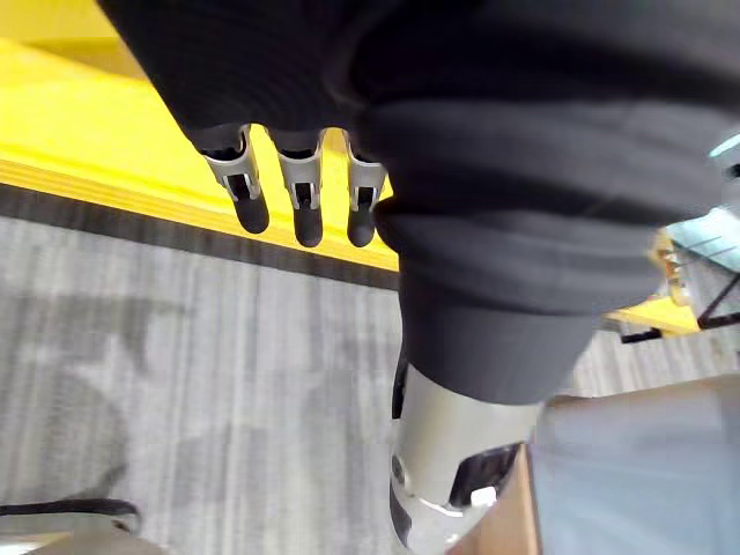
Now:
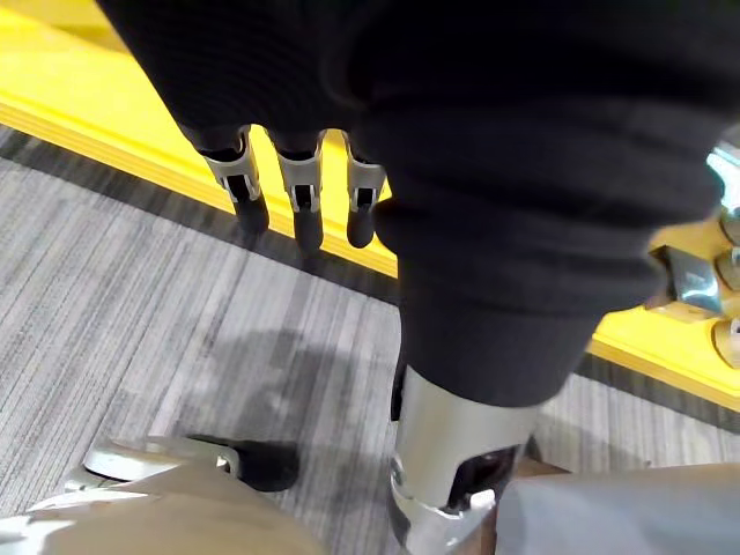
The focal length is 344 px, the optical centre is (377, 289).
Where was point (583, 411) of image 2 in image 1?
hidden
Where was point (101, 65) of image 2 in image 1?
[113, 96]
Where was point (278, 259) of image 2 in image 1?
[285, 268]
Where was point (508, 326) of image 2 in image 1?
on the gripper
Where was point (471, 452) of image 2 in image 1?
on the gripper
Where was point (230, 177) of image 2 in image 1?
on the gripper
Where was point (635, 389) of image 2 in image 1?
hidden
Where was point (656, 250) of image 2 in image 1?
hidden
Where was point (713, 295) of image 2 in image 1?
hidden
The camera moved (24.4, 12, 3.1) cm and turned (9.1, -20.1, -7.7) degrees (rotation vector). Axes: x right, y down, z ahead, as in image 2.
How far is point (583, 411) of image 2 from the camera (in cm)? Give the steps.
Match in image 1: hidden, so can't triangulate
Depth by eye ≈ 73.2 cm
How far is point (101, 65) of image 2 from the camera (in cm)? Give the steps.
Match in image 1: (113, 96)
Lens distortion: small
Corrected for the turn = (113, 96) rotated by (-9.1, 20.1, 7.7) degrees = (297, 167)
Disparity in x = 297 - 101 = 196 px
Pixels from centre = 297 - 377 = -80 px
Depth = (focal length · move right - pixels from centre · move ahead) / disparity = (344 · 24.4 - (-80) · 3.1) / 196 = (8393.6 - (-248)) / 196 = 8641.6 / 196 = 44.1 cm
